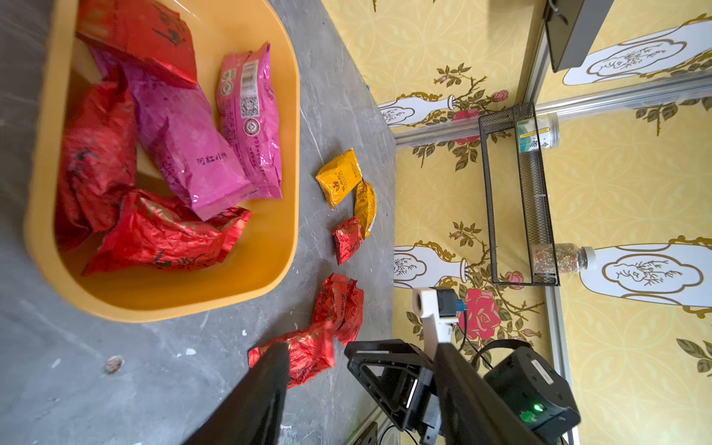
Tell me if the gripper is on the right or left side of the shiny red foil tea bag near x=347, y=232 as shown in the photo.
Right
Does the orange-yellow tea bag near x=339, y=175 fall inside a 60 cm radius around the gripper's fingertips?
Yes
